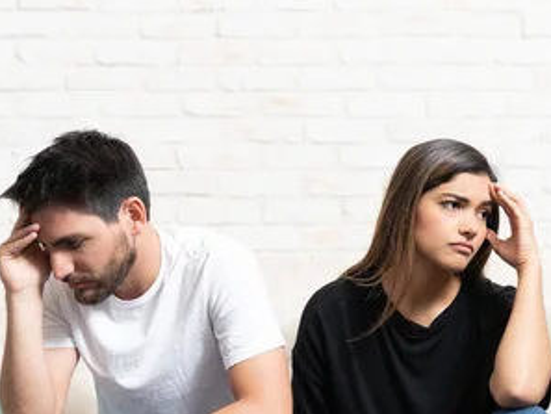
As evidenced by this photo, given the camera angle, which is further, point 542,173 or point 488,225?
point 542,173

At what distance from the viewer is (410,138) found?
3108 millimetres

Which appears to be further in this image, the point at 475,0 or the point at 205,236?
the point at 475,0

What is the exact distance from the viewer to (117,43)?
3.14 m

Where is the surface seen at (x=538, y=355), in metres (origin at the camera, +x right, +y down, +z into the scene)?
(0.44, 0.25, 2.16)

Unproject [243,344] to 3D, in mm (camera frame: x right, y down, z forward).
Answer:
(-50, 220, 2090)

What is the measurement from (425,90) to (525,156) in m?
0.29

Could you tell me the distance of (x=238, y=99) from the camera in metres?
3.13

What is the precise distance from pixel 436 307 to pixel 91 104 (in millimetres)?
1164

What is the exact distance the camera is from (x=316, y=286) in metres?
2.79

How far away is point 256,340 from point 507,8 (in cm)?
138

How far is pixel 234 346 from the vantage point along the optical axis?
82.5 inches

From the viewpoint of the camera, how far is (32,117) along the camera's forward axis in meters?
3.14

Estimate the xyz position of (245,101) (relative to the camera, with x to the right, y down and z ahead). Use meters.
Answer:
(-0.07, -0.25, 3.13)

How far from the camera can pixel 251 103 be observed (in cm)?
313

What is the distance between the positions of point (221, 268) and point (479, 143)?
1136 millimetres

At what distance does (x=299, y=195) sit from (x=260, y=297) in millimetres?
995

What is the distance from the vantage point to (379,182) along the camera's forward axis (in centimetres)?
311

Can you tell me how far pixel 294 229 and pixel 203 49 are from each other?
48 centimetres

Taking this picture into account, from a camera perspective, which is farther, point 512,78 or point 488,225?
point 512,78

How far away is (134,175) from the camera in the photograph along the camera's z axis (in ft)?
7.17
